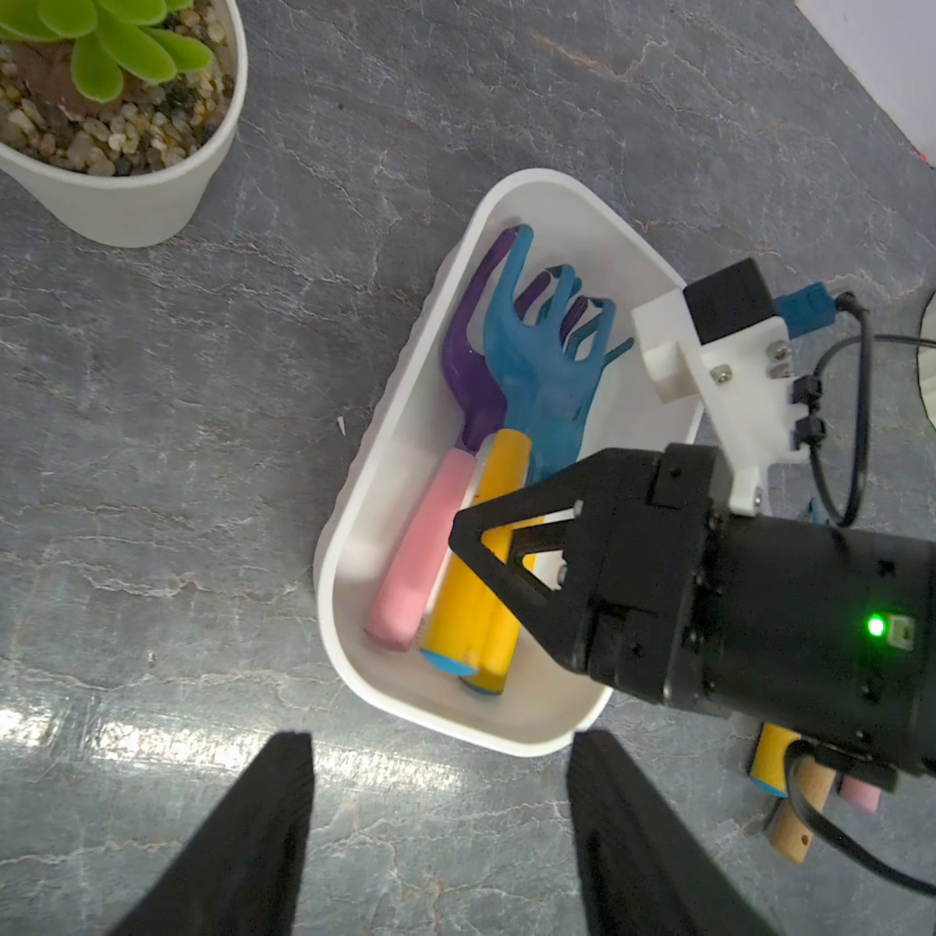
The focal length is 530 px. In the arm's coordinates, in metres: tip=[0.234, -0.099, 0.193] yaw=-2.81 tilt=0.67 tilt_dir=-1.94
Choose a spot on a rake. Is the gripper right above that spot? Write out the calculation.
Rake: pixel (544, 356)
Where the gripper would land: (262, 581)
Gap right in the image ≈ 0.128 m
Gap up in the image ≈ 0.104 m
Image right, in the arm's axes = (cos(yaw), sin(yaw)) = (cos(-2.81), sin(-2.81)) = (-0.946, -0.326)
Image up, in the arm's axes = (-sin(yaw), cos(yaw)) = (0.326, -0.946)
Move = gap right · image right + gap up · image up = 0.128 · (-0.946, -0.326) + 0.104 · (0.326, -0.946) = (-0.087, -0.140) m
New position = tip + move = (0.234, -0.099) + (-0.087, -0.140) = (0.147, -0.239) m
Length of the move = √((-0.087)² + (-0.140)²) = 0.165 m
Lined up (within 0.02 m)? 0.165 ≥ 0.02, so no
